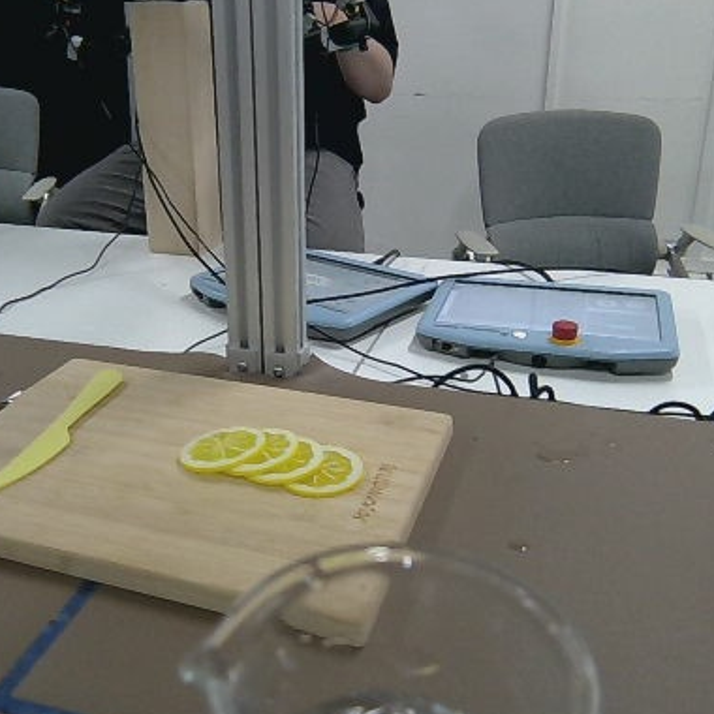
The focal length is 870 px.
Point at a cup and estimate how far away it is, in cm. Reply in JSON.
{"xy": [376, 666], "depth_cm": 42.4}
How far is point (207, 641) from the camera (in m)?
0.44
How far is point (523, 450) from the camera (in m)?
0.63
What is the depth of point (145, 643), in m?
0.45
